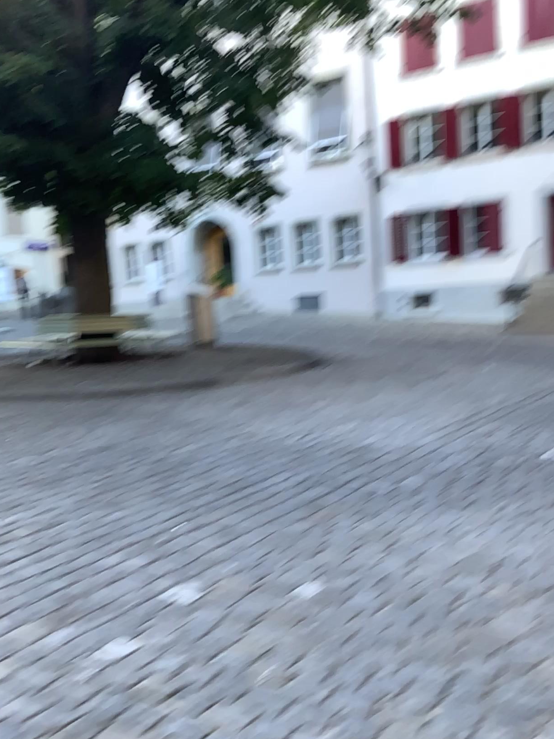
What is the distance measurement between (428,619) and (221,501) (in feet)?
5.99

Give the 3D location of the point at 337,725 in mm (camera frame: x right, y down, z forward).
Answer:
(173, 1028, 2073)

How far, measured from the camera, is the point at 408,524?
3781 mm

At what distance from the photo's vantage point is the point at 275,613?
110 inches

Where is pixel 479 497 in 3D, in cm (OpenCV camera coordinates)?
(118, 75, 417)

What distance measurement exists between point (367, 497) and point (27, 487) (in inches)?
84.1

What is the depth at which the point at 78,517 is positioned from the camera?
403cm

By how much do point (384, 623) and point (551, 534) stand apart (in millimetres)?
1314

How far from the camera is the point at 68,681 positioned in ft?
7.76

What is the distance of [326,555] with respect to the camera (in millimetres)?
3380

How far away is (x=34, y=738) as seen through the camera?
2.07 m

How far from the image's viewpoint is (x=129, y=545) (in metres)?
3.59

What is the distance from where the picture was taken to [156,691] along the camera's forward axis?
2.28m

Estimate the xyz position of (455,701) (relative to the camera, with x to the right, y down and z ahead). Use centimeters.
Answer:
(54, 101, 218)

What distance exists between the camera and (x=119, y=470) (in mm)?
4939
